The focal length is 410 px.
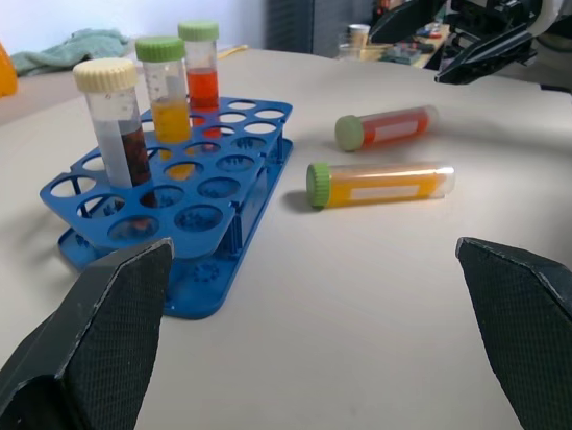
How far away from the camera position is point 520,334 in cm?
7.7

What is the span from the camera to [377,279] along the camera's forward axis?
0.254 meters

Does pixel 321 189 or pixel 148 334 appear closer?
pixel 148 334

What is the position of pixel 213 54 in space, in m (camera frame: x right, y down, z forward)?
(-0.063, -0.140, 0.359)

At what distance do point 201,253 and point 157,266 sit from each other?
0.382 feet

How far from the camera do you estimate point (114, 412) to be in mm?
67

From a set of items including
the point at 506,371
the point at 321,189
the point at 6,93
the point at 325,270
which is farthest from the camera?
the point at 6,93

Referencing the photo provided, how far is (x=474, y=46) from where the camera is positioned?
0.306 metres

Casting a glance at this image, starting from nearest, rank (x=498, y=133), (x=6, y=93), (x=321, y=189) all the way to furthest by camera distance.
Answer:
(x=321, y=189)
(x=498, y=133)
(x=6, y=93)

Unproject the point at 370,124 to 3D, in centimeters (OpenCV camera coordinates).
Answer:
(8.1, -8.7, 39.9)

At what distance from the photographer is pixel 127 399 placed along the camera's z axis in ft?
0.238

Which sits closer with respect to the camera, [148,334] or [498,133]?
[148,334]

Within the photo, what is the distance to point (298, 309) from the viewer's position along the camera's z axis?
0.233m

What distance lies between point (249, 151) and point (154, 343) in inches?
9.12

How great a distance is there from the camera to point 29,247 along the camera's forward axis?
284mm

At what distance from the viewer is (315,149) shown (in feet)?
1.360

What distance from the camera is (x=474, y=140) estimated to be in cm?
43.2

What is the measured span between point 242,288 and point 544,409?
0.628ft

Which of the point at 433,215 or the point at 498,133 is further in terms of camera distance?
the point at 498,133

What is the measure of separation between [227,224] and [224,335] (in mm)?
59

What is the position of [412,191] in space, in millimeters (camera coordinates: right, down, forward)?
(99, -18, 326)

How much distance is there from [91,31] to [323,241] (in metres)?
0.719

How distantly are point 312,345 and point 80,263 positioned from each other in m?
0.158
